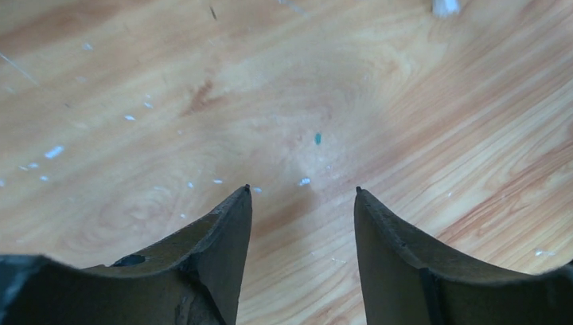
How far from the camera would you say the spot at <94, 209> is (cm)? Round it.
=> 18 centimeters
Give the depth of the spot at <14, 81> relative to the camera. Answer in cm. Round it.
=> 17 centimeters
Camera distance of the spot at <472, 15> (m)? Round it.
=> 0.21 meters
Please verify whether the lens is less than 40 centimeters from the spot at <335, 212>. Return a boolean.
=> true
